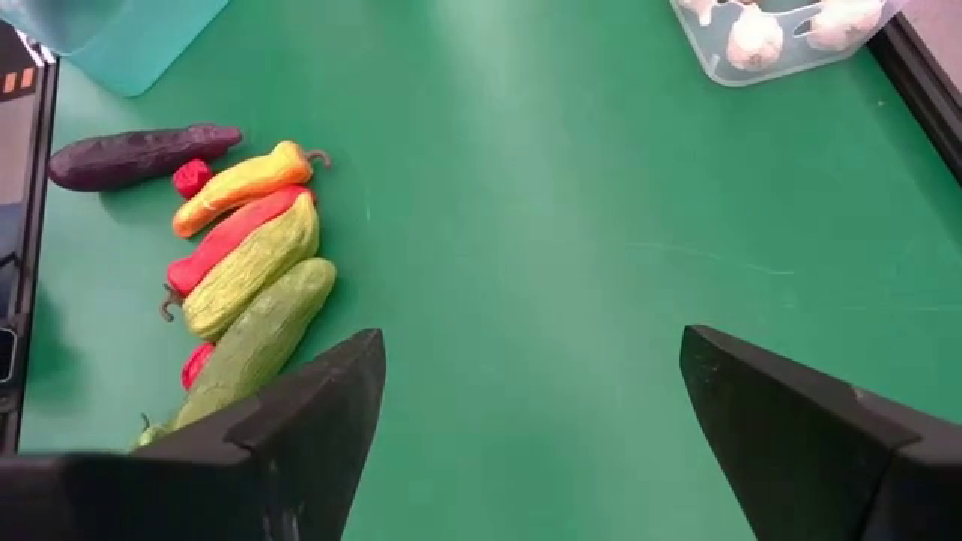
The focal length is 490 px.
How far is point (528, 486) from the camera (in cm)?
31.7
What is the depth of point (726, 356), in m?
0.09
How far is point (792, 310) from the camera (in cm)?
33.4
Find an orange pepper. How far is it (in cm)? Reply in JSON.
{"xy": [241, 184], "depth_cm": 38.4}
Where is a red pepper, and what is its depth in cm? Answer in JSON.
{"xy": [226, 239], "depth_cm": 36.6}
